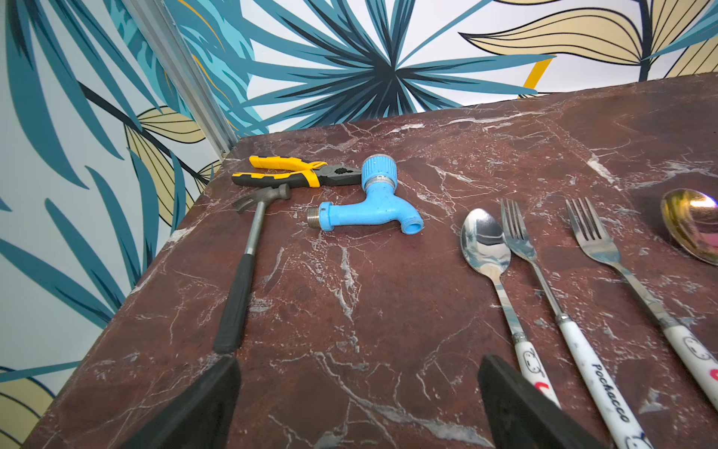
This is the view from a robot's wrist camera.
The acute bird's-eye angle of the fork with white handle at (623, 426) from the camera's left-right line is 89 degrees.
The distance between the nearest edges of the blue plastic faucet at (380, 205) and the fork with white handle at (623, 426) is 7 cm.
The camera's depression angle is 46 degrees.
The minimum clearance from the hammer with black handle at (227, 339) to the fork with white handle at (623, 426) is 21 cm.
